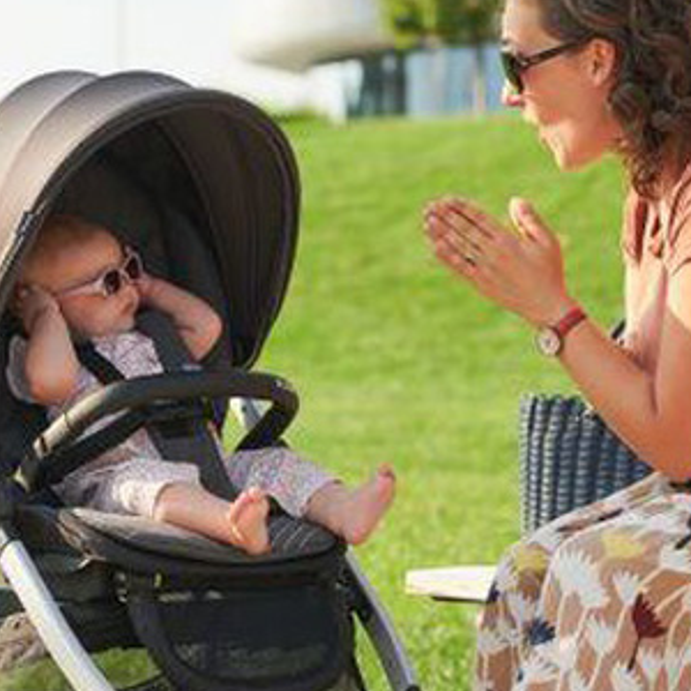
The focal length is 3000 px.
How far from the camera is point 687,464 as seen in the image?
14.3ft

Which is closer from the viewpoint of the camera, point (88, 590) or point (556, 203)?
point (88, 590)

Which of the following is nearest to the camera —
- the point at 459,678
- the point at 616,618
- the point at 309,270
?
the point at 616,618

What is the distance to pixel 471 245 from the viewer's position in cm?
437

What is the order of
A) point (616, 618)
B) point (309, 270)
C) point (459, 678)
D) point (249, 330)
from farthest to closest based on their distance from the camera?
point (309, 270), point (459, 678), point (249, 330), point (616, 618)

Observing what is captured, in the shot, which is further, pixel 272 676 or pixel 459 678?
pixel 459 678

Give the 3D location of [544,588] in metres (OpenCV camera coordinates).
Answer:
(0.29, 0.35, 4.37)

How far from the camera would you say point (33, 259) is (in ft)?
16.0

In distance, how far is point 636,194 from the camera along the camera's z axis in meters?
4.60

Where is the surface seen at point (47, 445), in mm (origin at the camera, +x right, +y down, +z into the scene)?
(-453, 152, 4554)

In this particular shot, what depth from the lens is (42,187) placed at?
4561 millimetres

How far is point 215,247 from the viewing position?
17.1 feet

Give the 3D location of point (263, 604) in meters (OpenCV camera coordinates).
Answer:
(-0.12, 0.39, 4.51)

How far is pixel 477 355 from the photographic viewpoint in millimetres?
23438

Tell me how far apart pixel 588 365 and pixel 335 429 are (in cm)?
1394

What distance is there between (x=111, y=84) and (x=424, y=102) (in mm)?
68393

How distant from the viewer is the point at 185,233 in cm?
515

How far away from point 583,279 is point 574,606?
21.3 metres

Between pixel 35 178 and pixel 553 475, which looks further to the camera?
pixel 553 475

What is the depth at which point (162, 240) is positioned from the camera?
203 inches

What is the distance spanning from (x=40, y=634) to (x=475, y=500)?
921 centimetres

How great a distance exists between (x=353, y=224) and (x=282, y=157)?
977 inches

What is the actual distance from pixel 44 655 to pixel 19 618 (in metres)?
0.12
